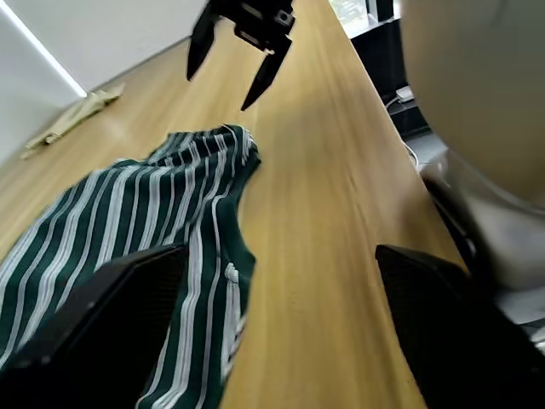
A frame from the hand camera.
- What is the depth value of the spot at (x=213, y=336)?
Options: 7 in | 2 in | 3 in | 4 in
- 7 in
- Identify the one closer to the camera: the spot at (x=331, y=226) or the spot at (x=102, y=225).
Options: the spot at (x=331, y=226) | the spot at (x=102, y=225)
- the spot at (x=331, y=226)
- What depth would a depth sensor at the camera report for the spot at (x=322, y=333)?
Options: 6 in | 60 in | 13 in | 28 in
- 6 in
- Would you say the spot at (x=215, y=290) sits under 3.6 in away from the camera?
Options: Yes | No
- No
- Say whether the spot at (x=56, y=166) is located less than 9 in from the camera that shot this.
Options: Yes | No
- No
